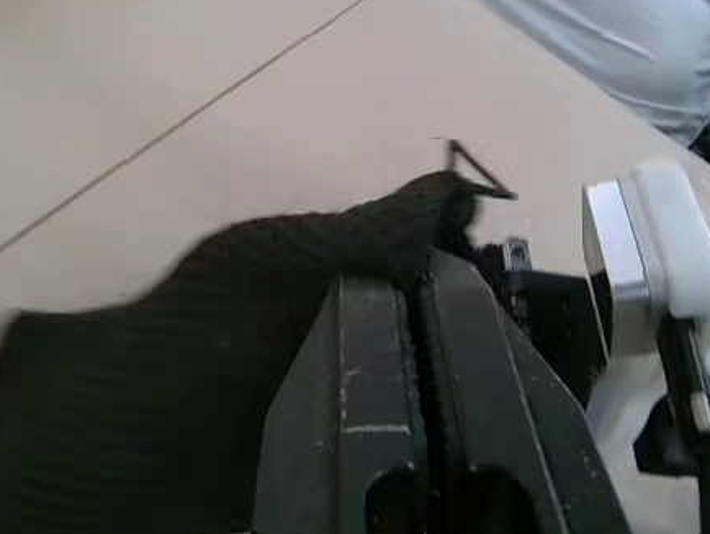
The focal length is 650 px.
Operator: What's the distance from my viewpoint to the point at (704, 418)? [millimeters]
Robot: Its depth is about 138 mm.
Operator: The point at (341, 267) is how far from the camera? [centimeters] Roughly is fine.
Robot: About 9 cm.
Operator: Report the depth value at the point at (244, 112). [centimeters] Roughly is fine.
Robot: Approximately 34 cm.
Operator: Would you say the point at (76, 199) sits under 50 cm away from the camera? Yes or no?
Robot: Yes.
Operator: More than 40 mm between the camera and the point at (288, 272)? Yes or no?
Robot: Yes.
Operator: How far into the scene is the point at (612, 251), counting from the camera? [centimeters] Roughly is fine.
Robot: About 16 cm from the camera.
